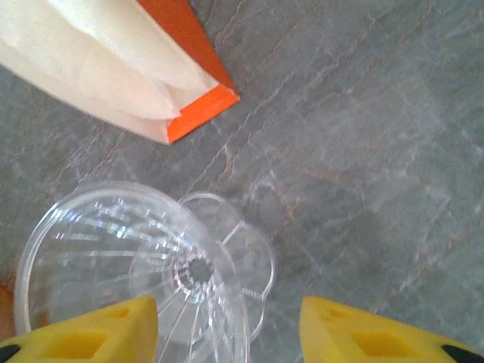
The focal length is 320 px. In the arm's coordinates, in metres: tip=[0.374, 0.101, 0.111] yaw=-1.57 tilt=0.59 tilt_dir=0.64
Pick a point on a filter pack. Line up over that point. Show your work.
Filter pack: pixel (87, 56)
Where the gripper would land: (289, 255)
Gap right in the image ≈ -0.069 m
Gap up in the image ≈ 0.093 m
Image right, in the arm's axes = (cos(yaw), sin(yaw)) = (cos(-1.57), sin(-1.57)) = (0.001, -1.000)
Image up, in the arm's axes = (-sin(yaw), cos(yaw)) = (1.000, 0.001)
Move = gap right × image right + gap up × image up = -0.069 × (0.001, -1.000) + 0.093 × (1.000, 0.001) = (0.093, 0.069) m
Goal = tip + move = (0.374, 0.101) + (0.093, 0.069) = (0.467, 0.170) m
Distance to move = √(0.093² + 0.069²) = 0.116 m
Lined up to begin with (within 0.02 m)? 0.116 ≥ 0.02, so no
